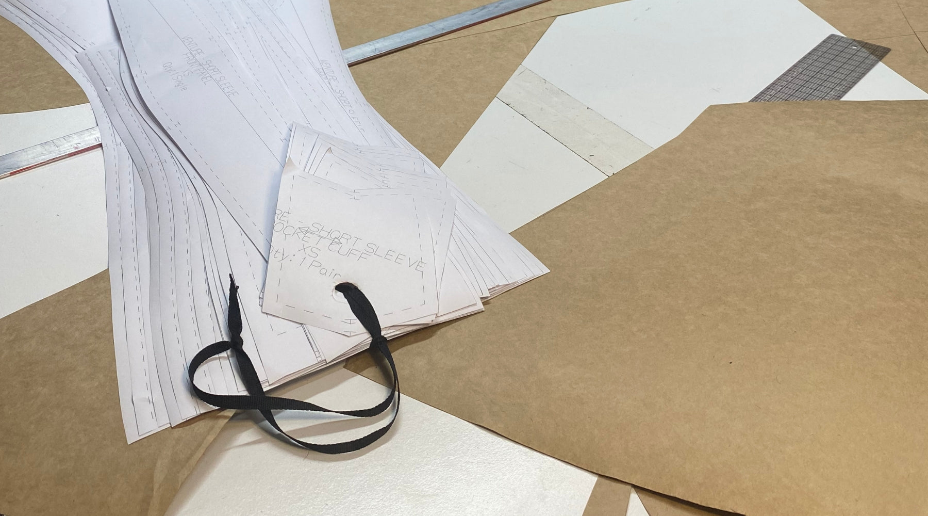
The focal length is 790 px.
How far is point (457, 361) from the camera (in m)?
0.620
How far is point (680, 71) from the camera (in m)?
0.870
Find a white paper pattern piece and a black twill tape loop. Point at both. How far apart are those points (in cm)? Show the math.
White paper pattern piece: at (351, 253), depth: about 62.9 cm
Black twill tape loop: at (292, 404), depth: about 57.3 cm
Offset in the image plane: about 11.5 cm
Depth offset = 62.9 - 57.3 = 5.6 cm
Total distance = sqrt(offset in the image plane^2 + depth offset^2) = sqrt(11.5^2 + 5.6^2) = 12.8 cm
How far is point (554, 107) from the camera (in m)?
0.824
